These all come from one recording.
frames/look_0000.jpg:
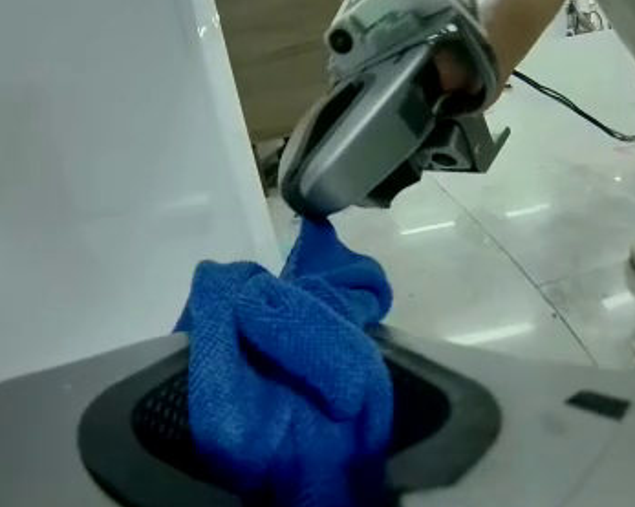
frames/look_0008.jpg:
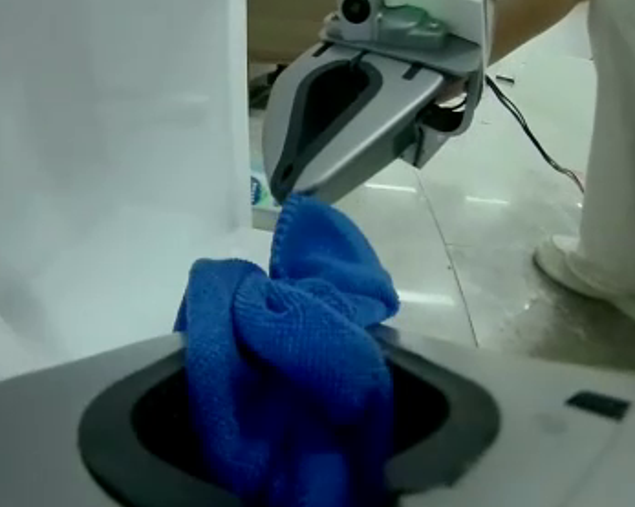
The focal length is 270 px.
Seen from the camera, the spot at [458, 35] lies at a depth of 4 inches.
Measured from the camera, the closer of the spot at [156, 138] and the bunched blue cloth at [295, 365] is the bunched blue cloth at [295, 365].
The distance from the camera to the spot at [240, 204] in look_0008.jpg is 12 inches.
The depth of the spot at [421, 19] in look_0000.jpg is 5 inches.
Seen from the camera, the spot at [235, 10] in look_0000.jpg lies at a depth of 23 inches.
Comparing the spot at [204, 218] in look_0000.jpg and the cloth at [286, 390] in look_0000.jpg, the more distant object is the spot at [204, 218] in look_0000.jpg.
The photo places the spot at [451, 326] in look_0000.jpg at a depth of 13 inches.
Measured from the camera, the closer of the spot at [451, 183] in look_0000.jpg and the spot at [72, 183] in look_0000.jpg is the spot at [72, 183] in look_0000.jpg.
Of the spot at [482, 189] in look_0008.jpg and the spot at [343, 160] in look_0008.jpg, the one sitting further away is the spot at [482, 189] in look_0008.jpg.
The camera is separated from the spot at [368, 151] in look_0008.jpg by 5 inches.
